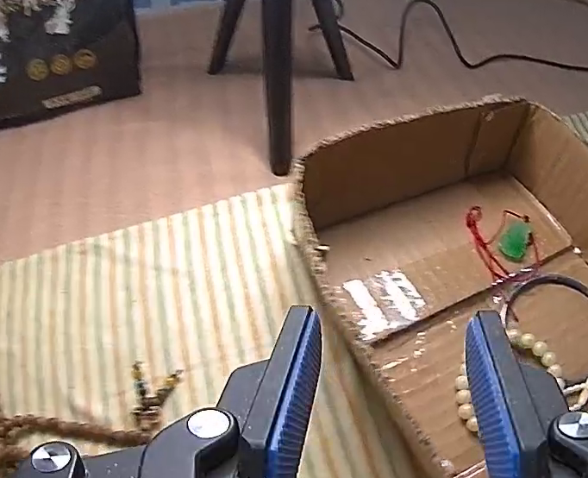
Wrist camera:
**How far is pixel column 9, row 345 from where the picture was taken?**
Approximately 26.5 centimetres

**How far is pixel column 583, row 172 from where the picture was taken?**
Approximately 27.9 centimetres

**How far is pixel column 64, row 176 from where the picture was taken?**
Approximately 34.8 centimetres

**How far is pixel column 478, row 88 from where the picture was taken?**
Approximately 41.3 centimetres

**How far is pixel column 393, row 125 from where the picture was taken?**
Approximately 27.8 centimetres

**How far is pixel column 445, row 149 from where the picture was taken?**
Approximately 30.8 centimetres

